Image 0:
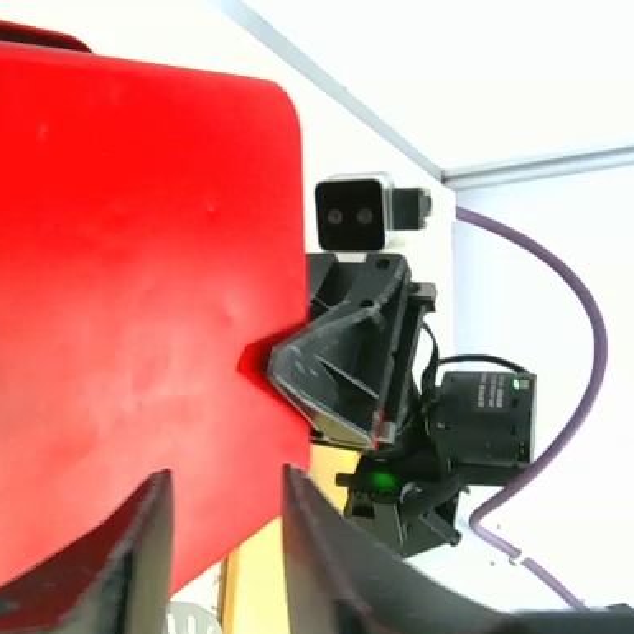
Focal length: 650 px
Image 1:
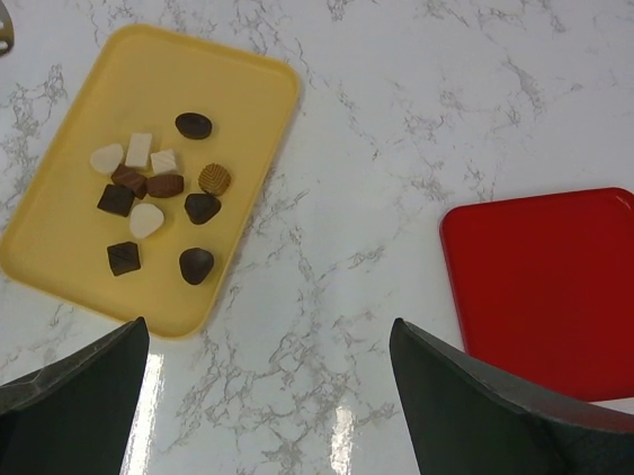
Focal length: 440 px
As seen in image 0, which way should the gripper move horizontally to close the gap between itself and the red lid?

Left.

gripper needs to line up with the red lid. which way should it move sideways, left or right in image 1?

Right.

